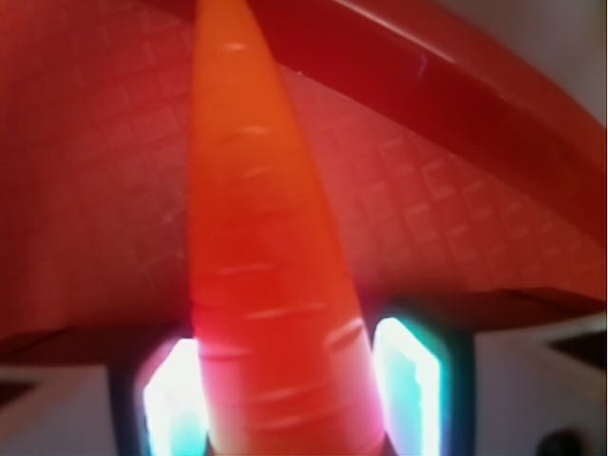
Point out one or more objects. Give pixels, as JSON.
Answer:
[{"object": "carrot", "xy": [261, 238]}]

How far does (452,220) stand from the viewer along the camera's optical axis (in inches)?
2.91

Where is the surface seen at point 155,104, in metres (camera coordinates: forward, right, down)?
(0.066, -0.029, -0.028)

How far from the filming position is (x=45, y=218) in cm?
6.3

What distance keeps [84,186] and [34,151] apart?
0.045 feet

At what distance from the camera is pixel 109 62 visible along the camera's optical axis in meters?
0.065

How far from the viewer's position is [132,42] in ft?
0.216

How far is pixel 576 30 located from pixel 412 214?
8.1cm

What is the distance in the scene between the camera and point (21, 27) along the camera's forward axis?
6.2 centimetres

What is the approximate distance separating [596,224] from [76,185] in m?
0.126

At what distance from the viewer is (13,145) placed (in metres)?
0.062

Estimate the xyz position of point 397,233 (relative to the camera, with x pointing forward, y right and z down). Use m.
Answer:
(0.071, 0.025, 0.000)

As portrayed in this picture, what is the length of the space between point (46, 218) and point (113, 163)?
18 millimetres

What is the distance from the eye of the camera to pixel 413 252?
71mm

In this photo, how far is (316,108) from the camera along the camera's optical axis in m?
0.067
